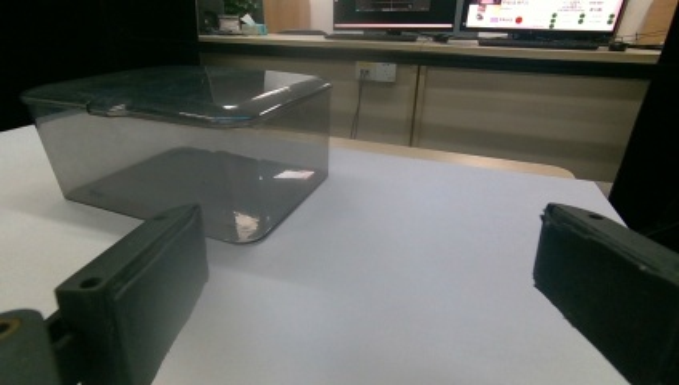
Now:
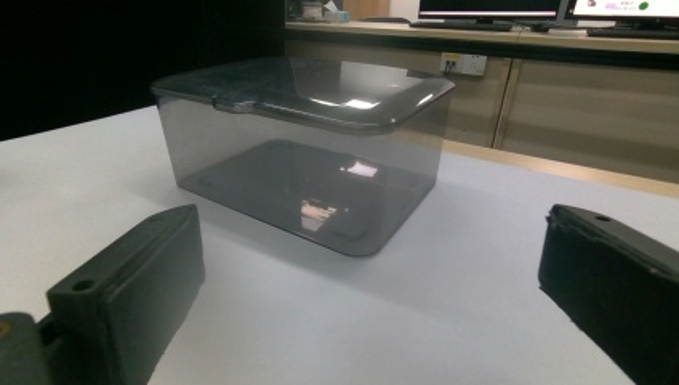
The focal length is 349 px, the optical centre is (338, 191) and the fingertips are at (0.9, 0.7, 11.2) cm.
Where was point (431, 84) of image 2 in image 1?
[309, 83]
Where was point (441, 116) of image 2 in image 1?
[323, 113]
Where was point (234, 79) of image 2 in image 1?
[115, 85]
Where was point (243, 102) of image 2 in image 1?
[118, 106]
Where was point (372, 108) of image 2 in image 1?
[244, 104]
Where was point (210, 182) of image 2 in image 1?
[102, 191]
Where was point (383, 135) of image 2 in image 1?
[253, 128]
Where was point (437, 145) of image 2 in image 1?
[324, 140]
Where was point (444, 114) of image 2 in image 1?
[326, 112]
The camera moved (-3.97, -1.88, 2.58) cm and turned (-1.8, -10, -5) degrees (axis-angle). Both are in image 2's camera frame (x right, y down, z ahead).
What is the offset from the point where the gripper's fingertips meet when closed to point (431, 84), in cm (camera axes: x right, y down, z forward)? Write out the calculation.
Same point in image 1: (309, 83)
Lens distortion: small
Corrected for the turn = (309, 83) rotated by (1.8, 10, 5) degrees = (380, 71)
Shift in x = 380 - 431 = -51 px
Pixels from centre = 380 - 338 = 42 px
Depth = (focal length · move right - pixels from centre · move ahead) / shift = (349 · (-3.97) - 42 · 2.58) / (-51) = (-1385.53 - 108.36) / (-51) = -1493.89 / (-51) = 29.3 cm
Right of the camera = (x - centre x) · depth / focal length = (431 - 338) · 29.3 / 349 = 7.8 cm
Down from the camera = (y - centre y) · depth / focal length = (84 - 191) · 29.3 / 349 = -9.0 cm
From the fingertips = (right, down, depth) - fingertips = (7.8, -9.0, 29.3) - (0.9, 0.7, 11.2) = (6.9, -9.7, 18.1) cm
Would closing now pinch that exact spot? no
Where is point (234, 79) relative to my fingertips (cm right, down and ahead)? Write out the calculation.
Same point in image 1: (115, 85)
Lens distortion: small
Corrected for the turn = (115, 85) rotated by (1.8, 10, 5) degrees = (200, 67)
Shift in x = 200 - 234 = -34 px
Pixels from centre = 200 - 338 = -138 px
Depth = (focal length · move right - pixels from centre · move ahead) / shift = (349 · (-3.97) - (-138) · 2.58) / (-34) = (-1385.53 - (-356.04)) / (-34) = -1029.49 / (-34) = 30.3 cm
Right of the camera = (x - centre x) · depth / focal length = (234 - 338) · 30.3 / 349 = -9.0 cm
Down from the camera = (y - centre y) · depth / focal length = (79 - 191) · 30.3 / 349 = -9.7 cm
From the fingertips = (right, down, depth) - fingertips = (-9.0, -9.7, 30.3) - (0.9, 0.7, 11.2) = (-9.9, -10.4, 19.1) cm
Would closing now pinch that exact spot? no
